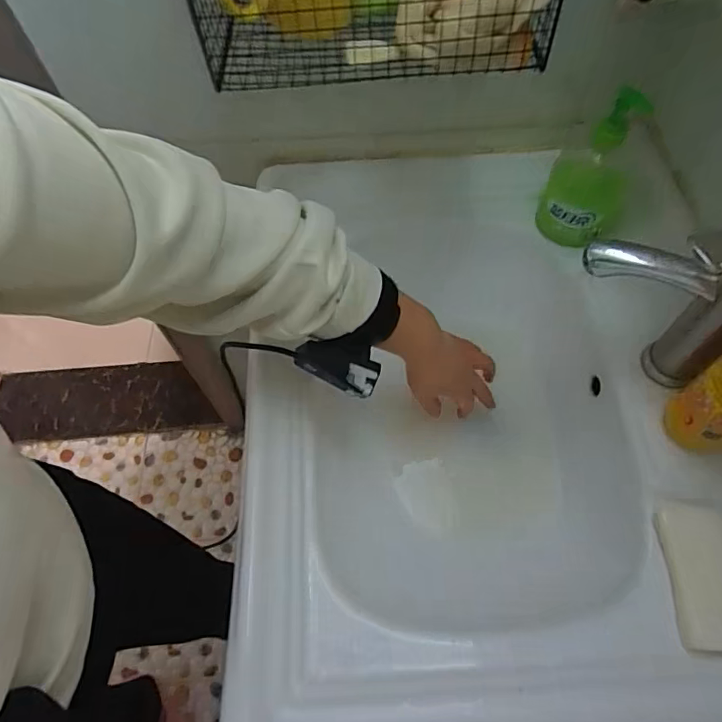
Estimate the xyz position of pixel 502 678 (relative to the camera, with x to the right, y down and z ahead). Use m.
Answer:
(0.108, 0.242, 0.369)

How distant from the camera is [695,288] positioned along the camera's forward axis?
1.298 ft

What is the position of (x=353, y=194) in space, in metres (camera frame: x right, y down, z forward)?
(-0.009, -0.206, 0.626)

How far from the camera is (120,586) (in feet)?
3.56

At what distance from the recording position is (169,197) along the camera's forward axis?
0.29m

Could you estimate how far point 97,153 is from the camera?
0.25 metres

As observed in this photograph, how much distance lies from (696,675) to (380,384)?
376 millimetres

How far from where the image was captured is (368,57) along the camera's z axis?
39.5 centimetres

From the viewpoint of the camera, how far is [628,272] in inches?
16.07

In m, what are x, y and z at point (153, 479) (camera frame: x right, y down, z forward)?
(-0.535, 0.306, 1.269)

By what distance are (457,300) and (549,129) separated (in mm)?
236

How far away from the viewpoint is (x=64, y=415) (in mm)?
1378

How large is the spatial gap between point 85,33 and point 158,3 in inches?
3.46

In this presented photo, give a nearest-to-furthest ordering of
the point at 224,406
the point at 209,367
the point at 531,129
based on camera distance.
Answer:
1. the point at 531,129
2. the point at 209,367
3. the point at 224,406

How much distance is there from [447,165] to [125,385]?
1170mm

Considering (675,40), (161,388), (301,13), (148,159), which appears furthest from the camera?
(161,388)

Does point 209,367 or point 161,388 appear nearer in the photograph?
point 209,367

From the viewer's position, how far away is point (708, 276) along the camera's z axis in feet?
1.27

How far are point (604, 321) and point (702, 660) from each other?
0.40 meters

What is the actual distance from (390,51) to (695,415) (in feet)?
1.25

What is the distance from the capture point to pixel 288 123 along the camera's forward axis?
600mm

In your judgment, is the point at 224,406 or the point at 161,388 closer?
the point at 224,406

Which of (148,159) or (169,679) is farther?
(169,679)
